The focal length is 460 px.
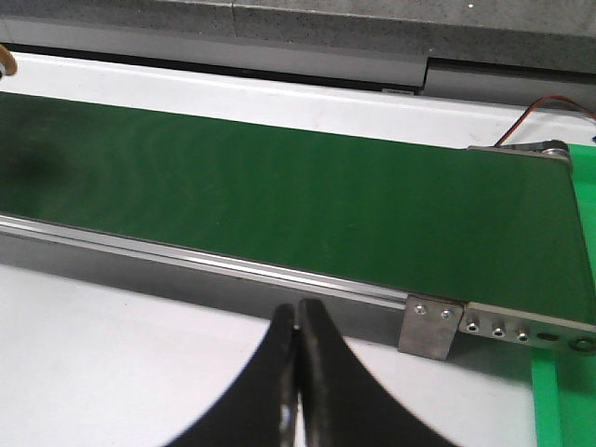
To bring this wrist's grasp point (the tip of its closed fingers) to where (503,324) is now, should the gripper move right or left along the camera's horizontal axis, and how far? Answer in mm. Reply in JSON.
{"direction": "right", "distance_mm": 120}

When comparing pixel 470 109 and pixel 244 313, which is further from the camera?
pixel 470 109

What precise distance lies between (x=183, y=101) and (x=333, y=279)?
1.164 ft

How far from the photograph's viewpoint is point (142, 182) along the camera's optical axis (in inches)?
14.13

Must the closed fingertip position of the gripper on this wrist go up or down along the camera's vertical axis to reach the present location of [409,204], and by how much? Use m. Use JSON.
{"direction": "up", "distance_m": 0.038}

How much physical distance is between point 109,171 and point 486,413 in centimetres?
32.5

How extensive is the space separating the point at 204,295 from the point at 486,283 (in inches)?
8.04

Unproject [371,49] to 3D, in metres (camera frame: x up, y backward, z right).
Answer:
(0.180, -0.509, 0.084)

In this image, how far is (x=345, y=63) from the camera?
1.795ft

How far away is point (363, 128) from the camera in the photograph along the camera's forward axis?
0.507 meters

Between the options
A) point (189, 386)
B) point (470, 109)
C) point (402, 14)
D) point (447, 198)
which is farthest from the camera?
point (470, 109)

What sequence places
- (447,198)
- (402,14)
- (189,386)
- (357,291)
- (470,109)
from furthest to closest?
(470,109) → (402,14) → (447,198) → (189,386) → (357,291)

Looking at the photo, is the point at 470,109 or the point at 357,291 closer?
the point at 357,291

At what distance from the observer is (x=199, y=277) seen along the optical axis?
359mm

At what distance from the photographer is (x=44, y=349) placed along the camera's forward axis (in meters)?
0.337

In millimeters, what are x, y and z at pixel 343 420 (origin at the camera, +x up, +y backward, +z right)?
(-30, -66, 7)

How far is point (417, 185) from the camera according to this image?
13.65 inches

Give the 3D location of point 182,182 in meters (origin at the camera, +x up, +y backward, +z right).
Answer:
(0.024, -0.358, -0.088)

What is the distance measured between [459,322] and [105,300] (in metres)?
0.264

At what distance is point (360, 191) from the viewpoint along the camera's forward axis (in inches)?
13.58

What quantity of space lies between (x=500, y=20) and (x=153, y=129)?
1.191 feet

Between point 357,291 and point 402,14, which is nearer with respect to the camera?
point 357,291

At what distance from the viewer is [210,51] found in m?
0.580

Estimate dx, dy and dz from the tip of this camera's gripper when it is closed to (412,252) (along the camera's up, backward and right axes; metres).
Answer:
(0.005, -0.187, 0.074)

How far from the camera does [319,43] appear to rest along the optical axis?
517mm

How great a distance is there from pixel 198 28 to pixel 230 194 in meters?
0.290

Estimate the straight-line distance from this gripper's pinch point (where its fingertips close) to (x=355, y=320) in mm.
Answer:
216
